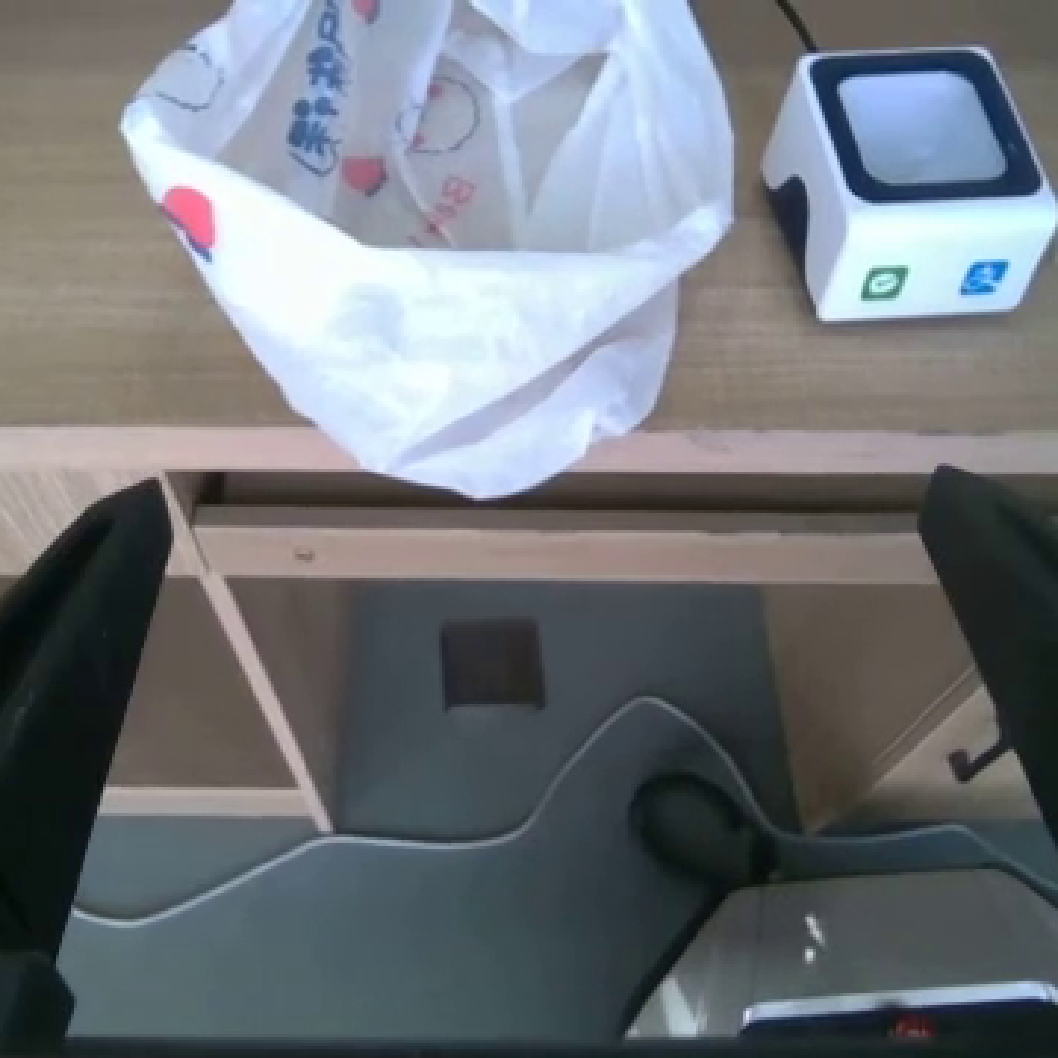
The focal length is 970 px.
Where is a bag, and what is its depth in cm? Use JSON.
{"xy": [434, 166], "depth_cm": 50.1}
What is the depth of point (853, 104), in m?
0.433
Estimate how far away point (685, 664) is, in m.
1.122
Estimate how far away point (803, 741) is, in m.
1.008
